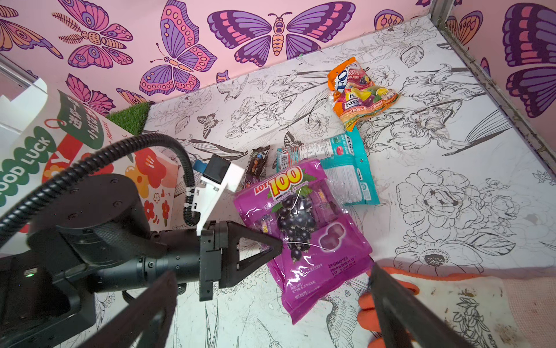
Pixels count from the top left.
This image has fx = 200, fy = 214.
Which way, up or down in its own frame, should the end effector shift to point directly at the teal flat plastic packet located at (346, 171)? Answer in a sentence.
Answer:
In the tool frame, the vertical direction toward the teal flat plastic packet located at (346, 171) is down.
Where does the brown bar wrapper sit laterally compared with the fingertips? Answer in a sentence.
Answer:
It comes to 3.7 cm left.
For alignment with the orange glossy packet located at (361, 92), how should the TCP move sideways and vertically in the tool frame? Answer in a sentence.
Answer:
Jog 16.7 cm right and 4.4 cm up.
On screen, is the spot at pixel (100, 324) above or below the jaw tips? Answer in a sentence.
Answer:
The spot at pixel (100, 324) appears below the jaw tips in the image.
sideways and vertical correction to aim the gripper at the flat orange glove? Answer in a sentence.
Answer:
Move 21.1 cm right and 13.8 cm down.
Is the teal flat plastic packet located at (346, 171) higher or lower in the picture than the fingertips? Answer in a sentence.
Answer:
In the picture, the teal flat plastic packet located at (346, 171) appears higher than the fingertips.
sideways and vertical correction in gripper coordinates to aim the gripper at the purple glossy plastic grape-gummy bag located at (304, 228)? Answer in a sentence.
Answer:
To center the purple glossy plastic grape-gummy bag located at (304, 228) on the tool axis, the gripper moves 3.7 cm right and 8.1 cm down.
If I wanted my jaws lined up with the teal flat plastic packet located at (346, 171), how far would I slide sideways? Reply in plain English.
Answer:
For the teal flat plastic packet located at (346, 171): 12.1 cm right.
